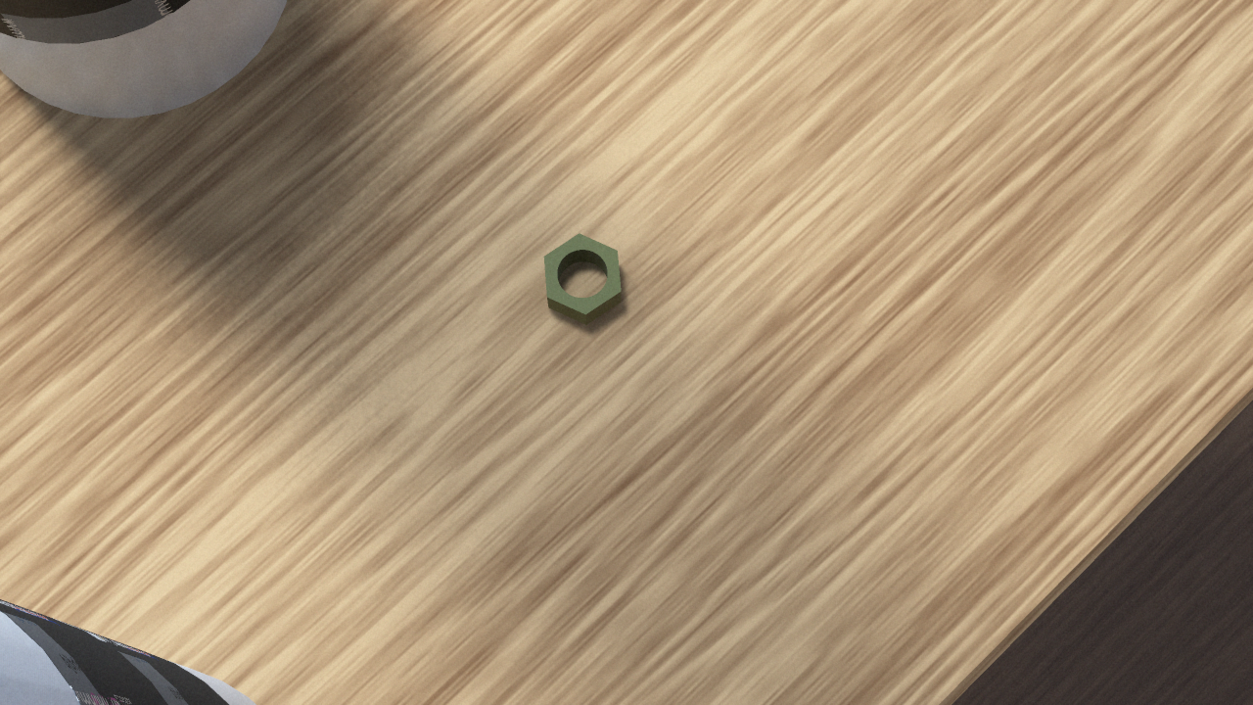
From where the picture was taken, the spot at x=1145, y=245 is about 16 in away.
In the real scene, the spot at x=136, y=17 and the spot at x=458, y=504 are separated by 5 in, point to point.
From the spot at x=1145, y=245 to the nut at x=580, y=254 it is 5 in.
